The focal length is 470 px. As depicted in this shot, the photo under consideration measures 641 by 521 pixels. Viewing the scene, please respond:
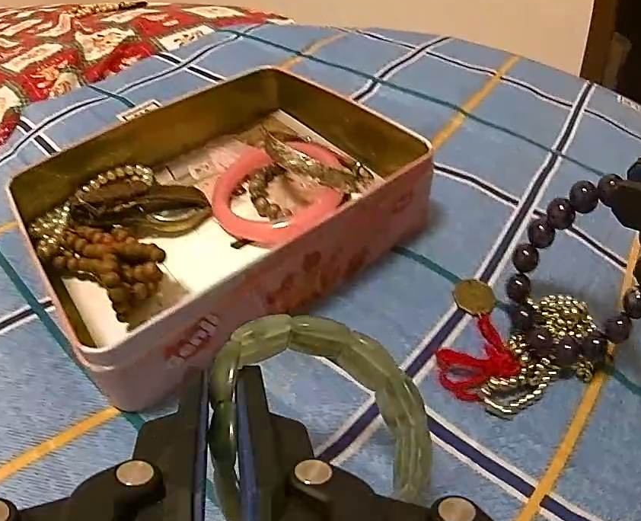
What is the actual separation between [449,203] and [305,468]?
22.3cm

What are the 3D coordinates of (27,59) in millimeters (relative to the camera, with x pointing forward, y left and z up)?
(463, 355, 260)

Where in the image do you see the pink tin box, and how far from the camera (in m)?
[266,299], 0.196 m

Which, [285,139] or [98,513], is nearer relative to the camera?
[98,513]

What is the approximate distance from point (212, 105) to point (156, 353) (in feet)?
0.626

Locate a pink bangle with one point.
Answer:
(273, 193)

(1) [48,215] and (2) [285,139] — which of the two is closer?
(1) [48,215]

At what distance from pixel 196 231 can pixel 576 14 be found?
4.060ft

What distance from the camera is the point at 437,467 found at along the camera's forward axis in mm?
169

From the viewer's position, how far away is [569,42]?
3.447ft

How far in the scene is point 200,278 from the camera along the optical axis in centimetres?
23.2

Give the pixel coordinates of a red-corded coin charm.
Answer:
(471,368)

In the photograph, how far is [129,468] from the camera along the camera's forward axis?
0.236 feet

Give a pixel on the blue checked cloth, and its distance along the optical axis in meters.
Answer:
(555,497), 0.157 meters

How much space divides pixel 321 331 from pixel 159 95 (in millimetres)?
305

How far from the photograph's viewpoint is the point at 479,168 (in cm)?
29.7

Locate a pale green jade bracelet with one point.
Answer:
(395,391)

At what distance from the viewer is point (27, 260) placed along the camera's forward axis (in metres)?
0.233

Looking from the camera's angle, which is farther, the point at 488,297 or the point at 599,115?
the point at 599,115

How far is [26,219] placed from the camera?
0.785 feet

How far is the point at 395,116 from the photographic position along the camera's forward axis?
13.45 inches

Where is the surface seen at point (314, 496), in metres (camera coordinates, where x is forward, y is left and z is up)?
(0.073, -0.001, -0.040)
